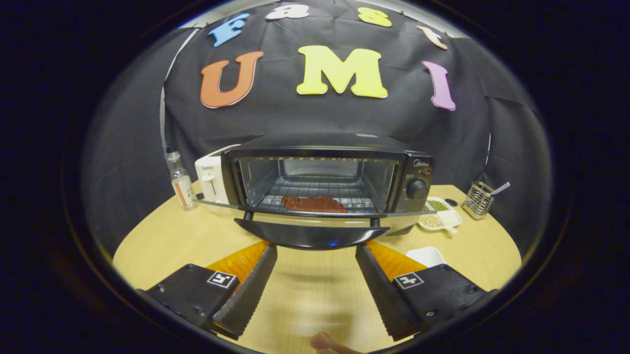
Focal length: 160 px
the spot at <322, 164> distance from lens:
45.0 centimeters
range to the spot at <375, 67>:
44.2 centimeters
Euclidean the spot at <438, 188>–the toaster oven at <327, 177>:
45.0 centimeters
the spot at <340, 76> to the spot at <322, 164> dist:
40.7 centimeters
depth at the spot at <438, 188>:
49.5 centimeters
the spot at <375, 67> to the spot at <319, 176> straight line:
55.5 centimeters
